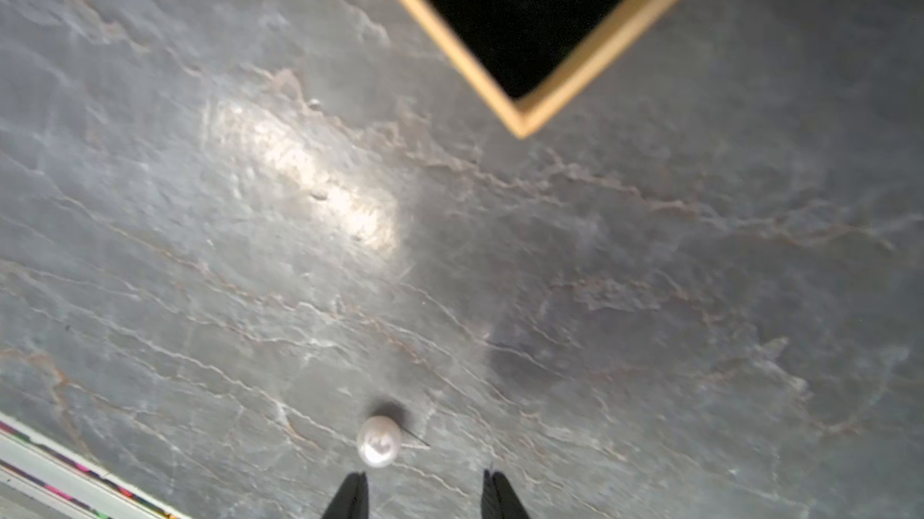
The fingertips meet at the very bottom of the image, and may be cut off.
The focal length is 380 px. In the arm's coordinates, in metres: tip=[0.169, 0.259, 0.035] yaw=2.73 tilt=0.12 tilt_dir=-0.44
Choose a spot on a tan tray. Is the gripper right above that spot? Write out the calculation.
Tan tray: at (628, 29)
Spot straight below the gripper: (433, 418)
Offset right in the image ≈ 0.023 m
Offset up in the image ≈ 0.092 m
Image right, in the arm's axes = (cos(yaw), sin(yaw)) = (cos(2.73), sin(2.73)) = (-0.916, 0.400)
Image up, in the arm's axes = (-sin(yaw), cos(yaw)) = (-0.400, -0.916)
Move = offset right × image right + offset up × image up = 0.023 × (-0.916, 0.400) + 0.092 × (-0.400, -0.916) = (-0.058, -0.075) m
Target = tip + move = (0.169, 0.259) + (-0.058, -0.075) = (0.111, 0.184) m
Length of the move = √((-0.058)² + (-0.075)²) = 0.095 m
Lined up (within 0.02 m)? 0.095 ≥ 0.02, so no
